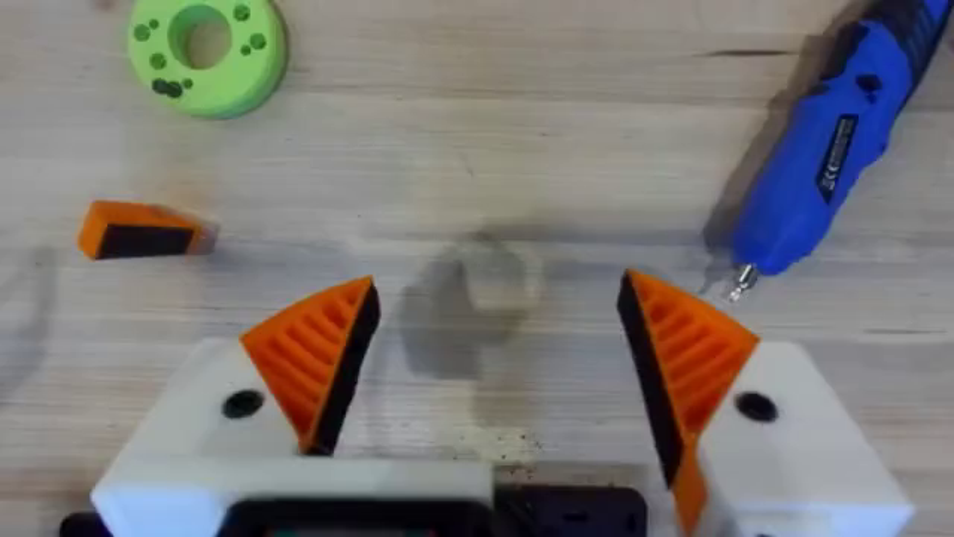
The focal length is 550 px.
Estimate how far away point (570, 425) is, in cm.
35.0
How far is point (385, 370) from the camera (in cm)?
34.9
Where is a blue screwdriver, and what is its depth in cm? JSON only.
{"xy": [832, 142], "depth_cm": 30.3}
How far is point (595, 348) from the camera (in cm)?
34.9
